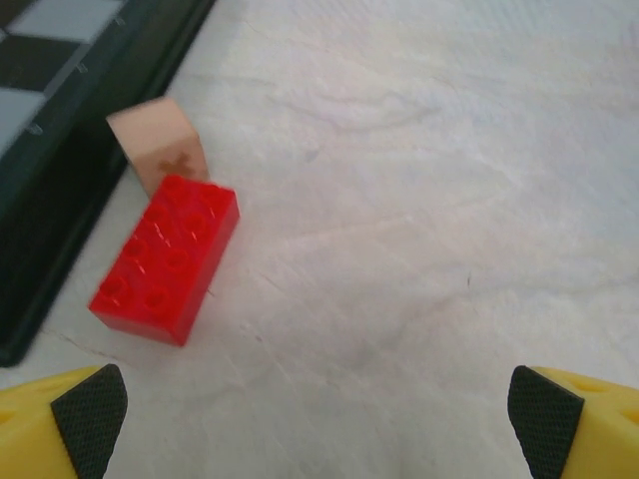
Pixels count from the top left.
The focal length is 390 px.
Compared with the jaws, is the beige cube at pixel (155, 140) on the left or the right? Left.
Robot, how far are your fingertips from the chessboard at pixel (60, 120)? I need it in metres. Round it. Approx. 0.14 m.
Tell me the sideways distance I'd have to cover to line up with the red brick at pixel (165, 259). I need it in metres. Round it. Left 0.05 m.
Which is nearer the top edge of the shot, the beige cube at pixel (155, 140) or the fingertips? The beige cube at pixel (155, 140).
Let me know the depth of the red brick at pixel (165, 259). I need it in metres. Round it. Approx. 0.14 m.
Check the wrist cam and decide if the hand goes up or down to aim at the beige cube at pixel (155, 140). Up.
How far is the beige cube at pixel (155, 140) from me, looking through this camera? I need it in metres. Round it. Approx. 0.16 m.
